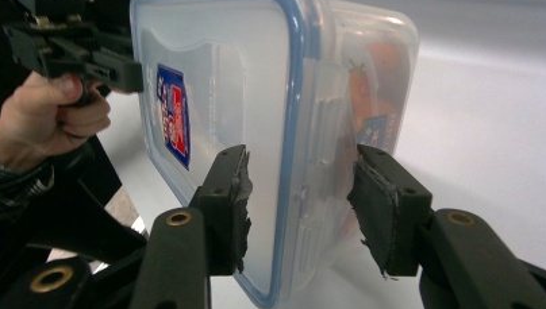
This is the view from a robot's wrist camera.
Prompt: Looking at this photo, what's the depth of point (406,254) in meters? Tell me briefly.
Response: Looks like 0.074 m.

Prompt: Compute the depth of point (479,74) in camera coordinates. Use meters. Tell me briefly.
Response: It's 0.184 m away.

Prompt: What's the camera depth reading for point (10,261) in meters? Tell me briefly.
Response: About 0.388 m from the camera.

